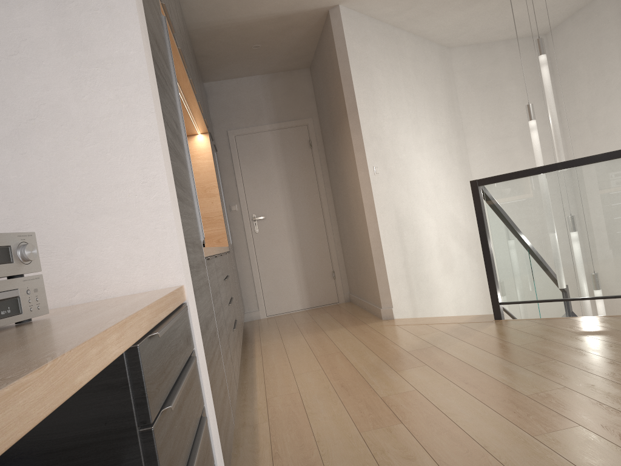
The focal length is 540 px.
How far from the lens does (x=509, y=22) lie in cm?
578

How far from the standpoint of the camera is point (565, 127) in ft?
21.0

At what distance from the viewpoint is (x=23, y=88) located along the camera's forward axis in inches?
55.1

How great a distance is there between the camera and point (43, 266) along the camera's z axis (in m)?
1.39

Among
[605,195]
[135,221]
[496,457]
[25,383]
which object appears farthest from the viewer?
[605,195]

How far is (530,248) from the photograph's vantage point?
3631 millimetres

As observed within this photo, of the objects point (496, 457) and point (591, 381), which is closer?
point (496, 457)

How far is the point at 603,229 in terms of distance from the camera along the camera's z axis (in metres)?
3.35

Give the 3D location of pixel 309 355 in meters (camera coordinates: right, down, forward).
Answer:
(-0.01, 0.85, 3.72)

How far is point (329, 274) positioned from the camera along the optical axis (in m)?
6.10

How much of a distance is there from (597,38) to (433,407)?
16.3ft

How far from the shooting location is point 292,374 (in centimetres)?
331

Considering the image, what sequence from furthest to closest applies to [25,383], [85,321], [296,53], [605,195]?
[296,53] > [605,195] > [85,321] > [25,383]

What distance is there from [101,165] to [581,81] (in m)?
5.97

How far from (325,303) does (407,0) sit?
3217mm

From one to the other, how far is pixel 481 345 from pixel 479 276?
9.89 feet

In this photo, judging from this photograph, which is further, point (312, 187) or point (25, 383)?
point (312, 187)

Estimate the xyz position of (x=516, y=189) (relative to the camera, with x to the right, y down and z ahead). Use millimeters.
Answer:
(1399, -298, 3643)

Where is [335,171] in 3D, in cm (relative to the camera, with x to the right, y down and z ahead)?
(26, -65, 565)

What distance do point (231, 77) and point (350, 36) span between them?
1834 millimetres

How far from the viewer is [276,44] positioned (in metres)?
5.22

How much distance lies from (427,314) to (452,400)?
2.68m

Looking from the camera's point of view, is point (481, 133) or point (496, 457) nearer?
point (496, 457)
